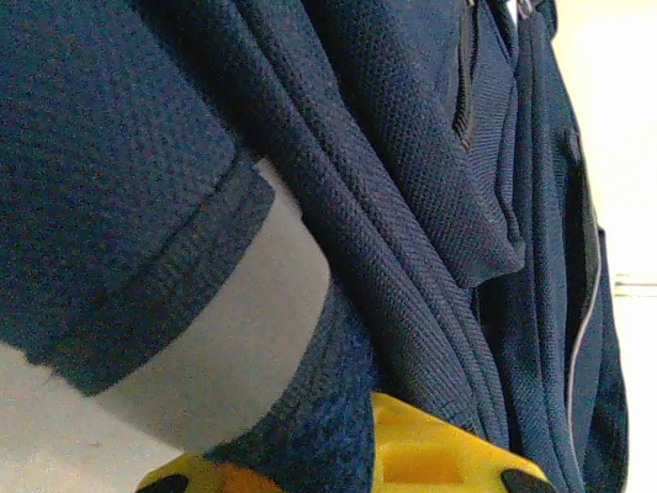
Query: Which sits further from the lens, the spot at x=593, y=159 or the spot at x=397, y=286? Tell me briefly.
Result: The spot at x=593, y=159 is farther.
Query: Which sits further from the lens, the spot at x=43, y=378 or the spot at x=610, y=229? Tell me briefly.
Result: The spot at x=610, y=229 is farther.
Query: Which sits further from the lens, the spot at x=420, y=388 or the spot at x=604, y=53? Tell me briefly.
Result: The spot at x=604, y=53 is farther.
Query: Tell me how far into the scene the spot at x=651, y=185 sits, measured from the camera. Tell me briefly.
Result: That's 569 millimeters.
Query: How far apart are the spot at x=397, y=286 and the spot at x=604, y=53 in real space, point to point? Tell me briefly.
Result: 469 millimeters
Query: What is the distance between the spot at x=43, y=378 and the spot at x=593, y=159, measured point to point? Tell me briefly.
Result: Best guess: 602 millimeters.
